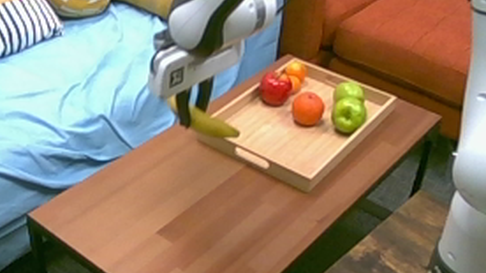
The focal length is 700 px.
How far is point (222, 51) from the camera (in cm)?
123.4
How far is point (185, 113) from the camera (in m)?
1.26
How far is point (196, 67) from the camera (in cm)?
120.2
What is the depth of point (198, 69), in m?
1.21
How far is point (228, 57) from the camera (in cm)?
125.0
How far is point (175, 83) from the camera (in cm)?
118.2
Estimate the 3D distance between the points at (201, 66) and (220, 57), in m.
0.05
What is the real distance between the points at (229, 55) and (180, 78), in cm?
12.1
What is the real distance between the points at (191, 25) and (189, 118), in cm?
29.9
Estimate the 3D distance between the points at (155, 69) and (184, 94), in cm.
9.5
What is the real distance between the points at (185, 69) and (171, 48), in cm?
4.9
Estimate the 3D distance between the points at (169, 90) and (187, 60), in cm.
5.9
